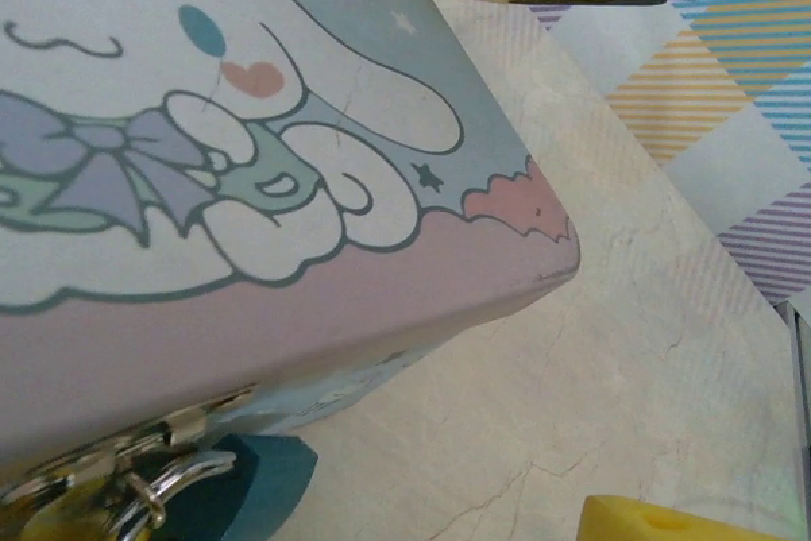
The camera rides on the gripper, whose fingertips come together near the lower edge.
Query: Identify whether the end effector should move up or down in the wrist image to point at the teal padlock near (239, 491). Tell me briefly.
Result: Up, in the image.
Query: sideways move needed to align with the teal padlock near (239, 491), in cm? Tell me briefly.
Result: 2.0 cm to the left, more or less.
